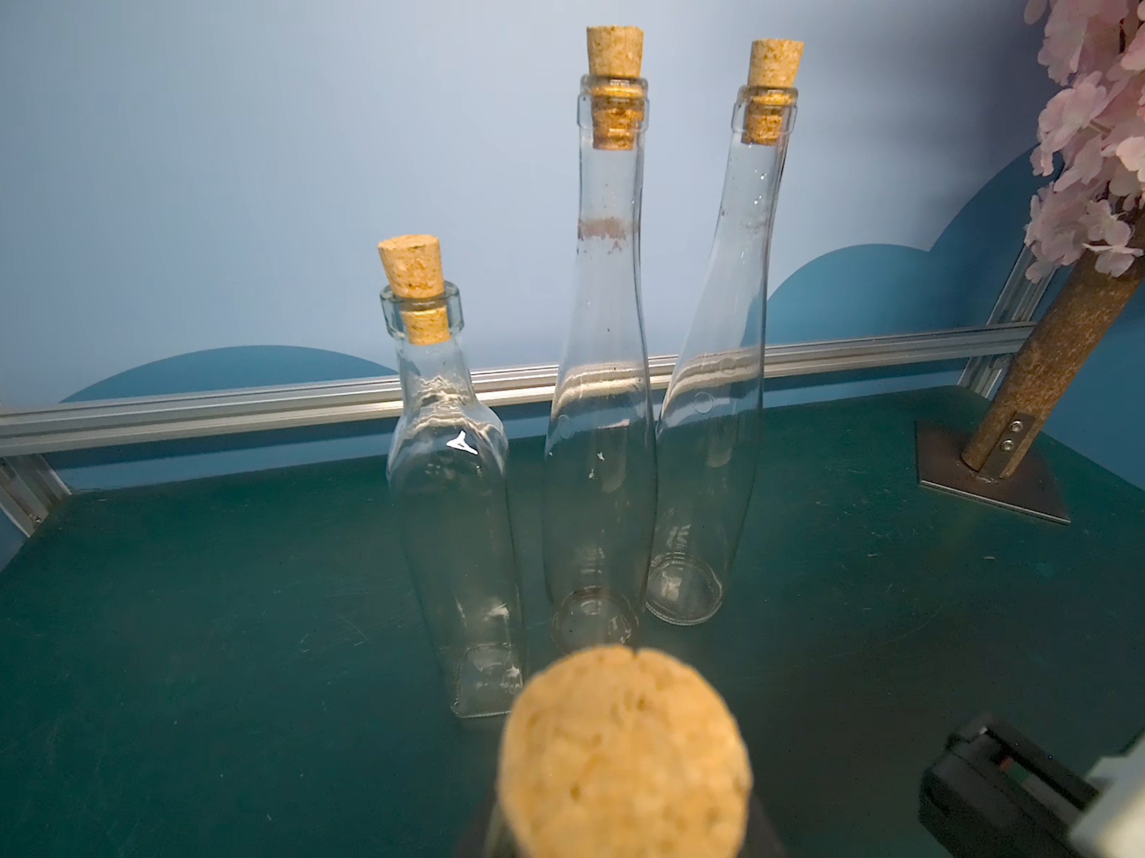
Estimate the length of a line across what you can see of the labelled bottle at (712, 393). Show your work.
Physical size ≈ 31.7 cm
Opposite edges: (688, 624), (746, 85)
Size in the image = √((746 − 688)² + (624 − 85)²) = 542 px
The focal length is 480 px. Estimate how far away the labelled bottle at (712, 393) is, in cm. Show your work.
Distance from the camera = focal length × physical size / size in the image = 480 × 31.7 / 542 = 28.1 cm
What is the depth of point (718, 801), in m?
0.067
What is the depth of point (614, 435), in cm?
24.7
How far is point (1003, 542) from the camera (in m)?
0.476
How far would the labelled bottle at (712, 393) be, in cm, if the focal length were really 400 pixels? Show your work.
Distance from the camera = focal length × physical size / size in the image = 400 × 31.7 / 542 = 23.4 cm
